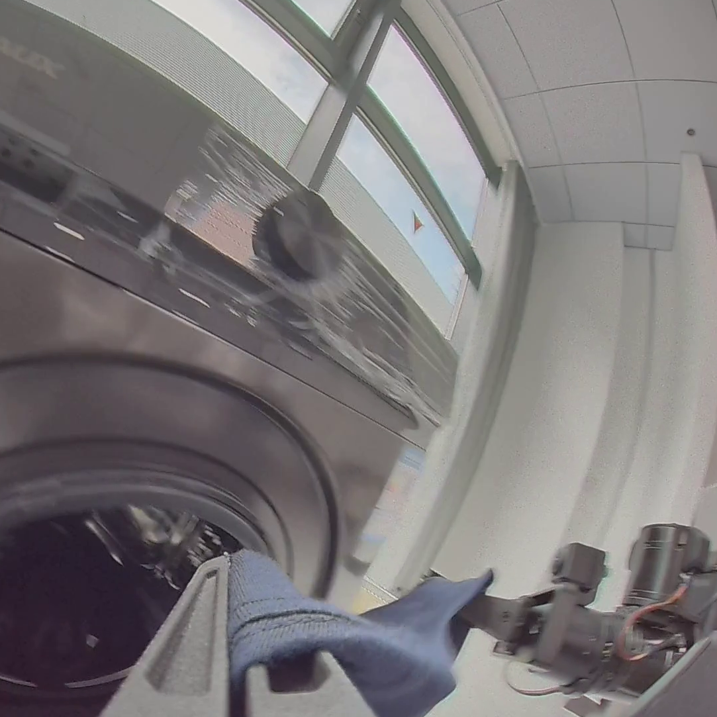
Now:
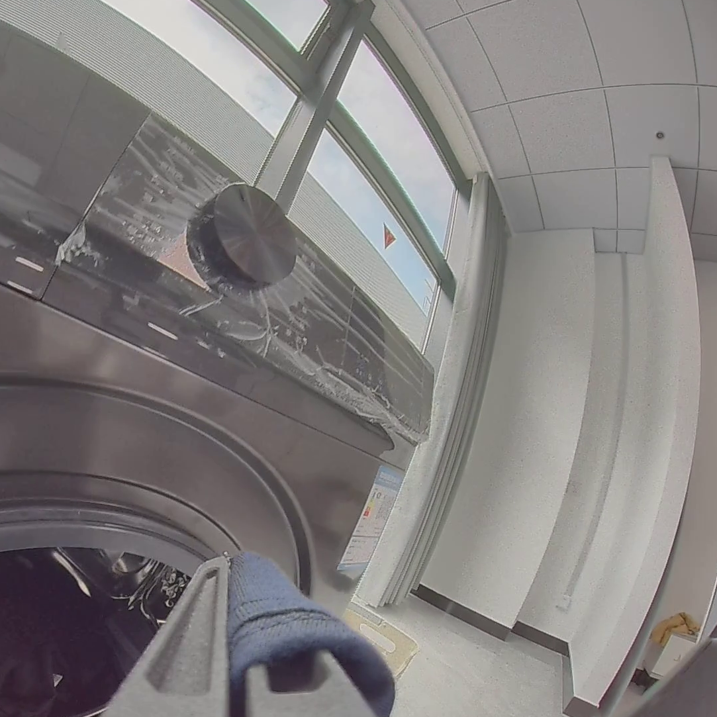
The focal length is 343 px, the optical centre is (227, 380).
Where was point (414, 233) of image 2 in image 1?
[442, 220]
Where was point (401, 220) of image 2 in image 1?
[430, 207]
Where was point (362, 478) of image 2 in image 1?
[382, 463]
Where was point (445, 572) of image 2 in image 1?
[459, 557]
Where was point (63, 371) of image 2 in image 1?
[141, 351]
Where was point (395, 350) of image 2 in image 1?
[425, 338]
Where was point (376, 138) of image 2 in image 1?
[406, 123]
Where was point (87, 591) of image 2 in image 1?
[118, 560]
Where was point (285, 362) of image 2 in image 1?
[329, 347]
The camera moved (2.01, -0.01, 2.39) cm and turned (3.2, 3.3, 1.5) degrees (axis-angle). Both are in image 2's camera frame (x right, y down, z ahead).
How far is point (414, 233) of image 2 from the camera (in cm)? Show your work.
Match in image 1: (442, 220)
Lens distortion: too large to triangulate
Depth by eye ≈ 165.4 cm
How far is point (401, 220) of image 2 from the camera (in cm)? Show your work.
Match in image 1: (430, 207)
Lens distortion: too large to triangulate
Depth by eye ≈ 159.8 cm
